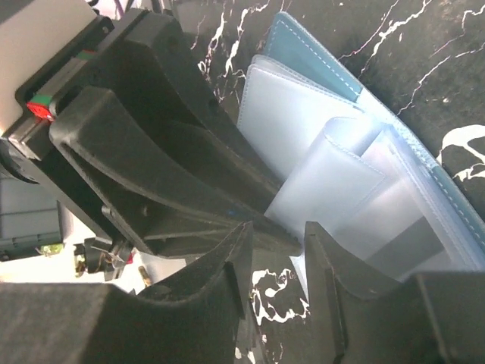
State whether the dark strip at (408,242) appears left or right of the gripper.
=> right
